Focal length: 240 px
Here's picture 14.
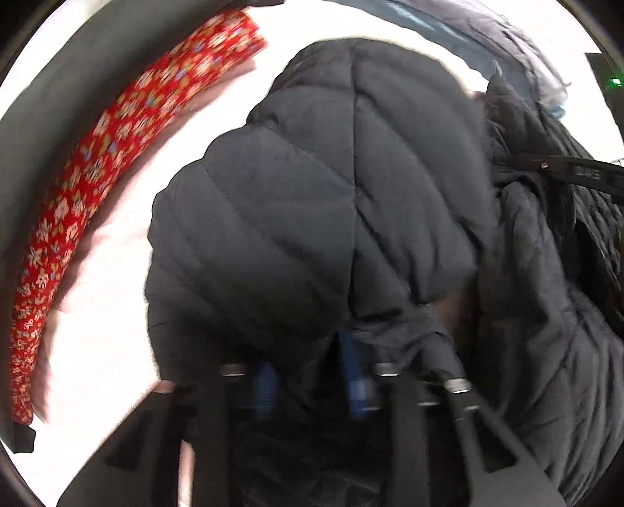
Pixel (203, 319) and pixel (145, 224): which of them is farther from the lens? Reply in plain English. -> Seen from the camera, of pixel (203, 319) and pixel (145, 224) the further one is pixel (145, 224).
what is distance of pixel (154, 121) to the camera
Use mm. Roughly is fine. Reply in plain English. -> Pixel (154, 121) sits 113 mm from the camera.
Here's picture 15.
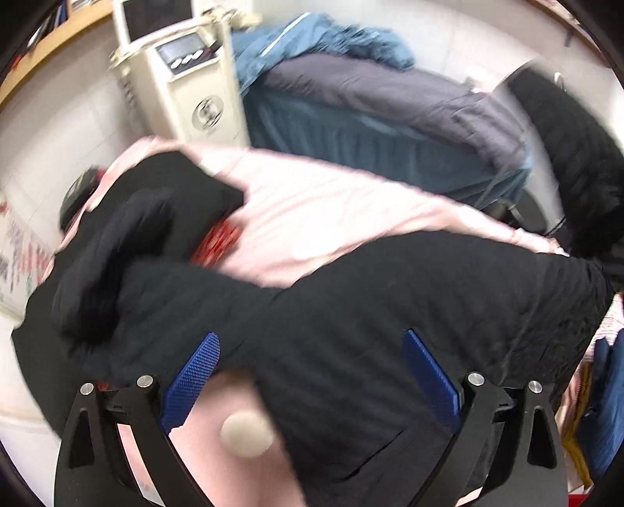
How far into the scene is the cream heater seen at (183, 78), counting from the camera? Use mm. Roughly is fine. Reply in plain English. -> The cream heater seen at (183, 78) sits 561 mm from the camera.
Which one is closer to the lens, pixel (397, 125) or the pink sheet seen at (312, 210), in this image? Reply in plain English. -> For pixel (397, 125) versus the pink sheet seen at (312, 210), closer to the camera is the pink sheet seen at (312, 210).
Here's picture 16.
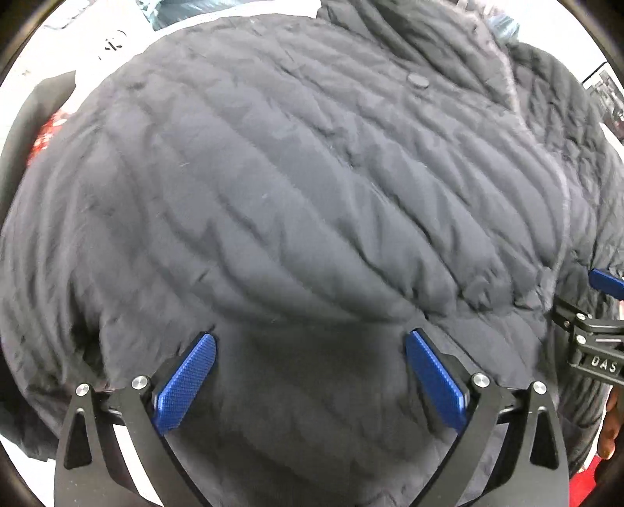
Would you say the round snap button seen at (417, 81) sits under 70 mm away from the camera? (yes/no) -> No
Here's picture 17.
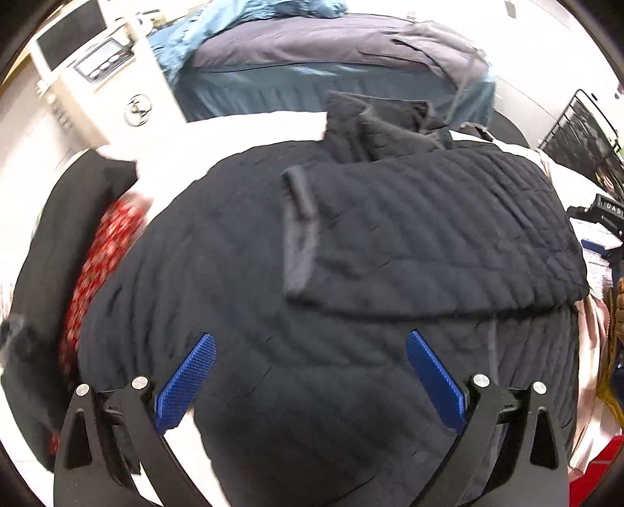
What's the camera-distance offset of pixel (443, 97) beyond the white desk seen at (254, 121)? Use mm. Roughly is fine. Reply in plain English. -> The extra depth of pixel (443, 97) over the white desk seen at (254, 121) is 147 mm.
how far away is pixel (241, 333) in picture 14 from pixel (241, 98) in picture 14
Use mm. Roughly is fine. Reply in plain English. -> The distance separating pixel (241, 98) in picture 14 and pixel (241, 333) in picture 14 is roughly 172 mm.
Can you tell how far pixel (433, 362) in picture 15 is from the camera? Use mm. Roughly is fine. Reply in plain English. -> The picture puts pixel (433, 362) in picture 15 at a depth of 79 mm.
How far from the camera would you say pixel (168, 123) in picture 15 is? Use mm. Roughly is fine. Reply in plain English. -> Along the camera's viewing axis, pixel (168, 123) in picture 15 is 664 mm out.
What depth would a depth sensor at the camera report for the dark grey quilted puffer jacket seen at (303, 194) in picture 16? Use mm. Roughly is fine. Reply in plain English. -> Relative to the camera, the dark grey quilted puffer jacket seen at (303, 194) in picture 16 sits at a depth of 120 mm.
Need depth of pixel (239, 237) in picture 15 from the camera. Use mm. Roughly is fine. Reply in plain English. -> Along the camera's viewing axis, pixel (239, 237) in picture 15 is 379 mm out.
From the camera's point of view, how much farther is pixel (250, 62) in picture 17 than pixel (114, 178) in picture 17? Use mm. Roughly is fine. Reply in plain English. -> The extra depth of pixel (250, 62) in picture 17 over pixel (114, 178) in picture 17 is 447 mm.
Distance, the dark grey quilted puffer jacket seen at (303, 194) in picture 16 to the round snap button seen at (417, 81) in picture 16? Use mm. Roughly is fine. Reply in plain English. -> Between the dark grey quilted puffer jacket seen at (303, 194) in picture 16 and the round snap button seen at (417, 81) in picture 16, the distance is 141 mm.
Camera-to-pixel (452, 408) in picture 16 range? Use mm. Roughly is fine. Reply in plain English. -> The range from the camera to pixel (452, 408) in picture 16 is 61 mm.
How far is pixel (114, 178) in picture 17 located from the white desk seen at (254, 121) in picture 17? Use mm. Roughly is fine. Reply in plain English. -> As the crow flies, pixel (114, 178) in picture 17 to the white desk seen at (254, 121) in picture 17 is 254 mm.
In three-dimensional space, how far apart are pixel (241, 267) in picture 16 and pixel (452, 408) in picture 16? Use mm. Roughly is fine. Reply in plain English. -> The 3D distance between pixel (241, 267) in picture 16 and pixel (452, 408) in picture 16 comes to 110 mm.
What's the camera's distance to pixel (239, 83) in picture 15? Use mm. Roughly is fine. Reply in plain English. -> From where the picture was taken, pixel (239, 83) in picture 15 is about 848 mm away.
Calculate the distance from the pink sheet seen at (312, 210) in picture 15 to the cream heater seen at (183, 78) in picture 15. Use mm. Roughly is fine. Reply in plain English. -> From the pink sheet seen at (312, 210) in picture 15 to the cream heater seen at (183, 78) in picture 15 it is 739 mm.
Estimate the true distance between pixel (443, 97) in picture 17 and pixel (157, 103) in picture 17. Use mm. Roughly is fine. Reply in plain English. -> The real-world distance between pixel (443, 97) in picture 17 and pixel (157, 103) in picture 17 is approximately 1037 mm.
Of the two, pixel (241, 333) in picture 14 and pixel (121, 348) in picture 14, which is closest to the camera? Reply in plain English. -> Between pixel (241, 333) in picture 14 and pixel (121, 348) in picture 14, the one more in the foreground is pixel (241, 333) in picture 14.
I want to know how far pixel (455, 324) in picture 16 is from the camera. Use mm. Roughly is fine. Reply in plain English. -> Seen from the camera, pixel (455, 324) in picture 16 lies at a depth of 112 mm.
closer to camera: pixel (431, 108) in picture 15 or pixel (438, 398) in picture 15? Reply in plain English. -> Of pixel (431, 108) in picture 15 and pixel (438, 398) in picture 15, the lower depth value goes to pixel (438, 398) in picture 15.
